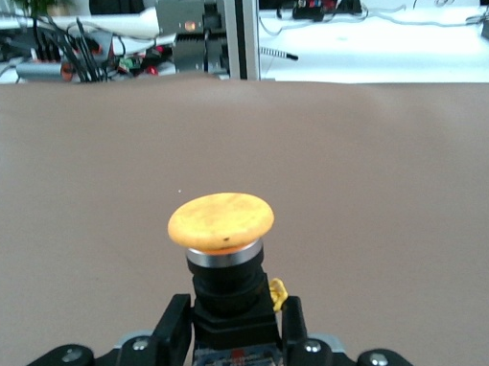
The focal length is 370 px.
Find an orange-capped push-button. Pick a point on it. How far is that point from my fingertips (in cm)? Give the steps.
Where the fingertips would meet: at (235, 333), depth ≈ 16.4 cm
Orange-capped push-button: at (216, 222), depth ≈ 12.4 cm
Ahead = object depth − fingertip depth = 12.4 − 16.4 = -4.0 cm
Right of the fingertips ≈ -0.4 cm
Down from the fingertips ≈ -5.2 cm
Total distance = √(ahead² + right² + down²) = √((-4.0)² + (-0.4)² + (-5.2)²) = 6.6 cm
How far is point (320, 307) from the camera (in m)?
0.218
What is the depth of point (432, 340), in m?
0.197
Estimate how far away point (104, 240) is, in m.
0.277
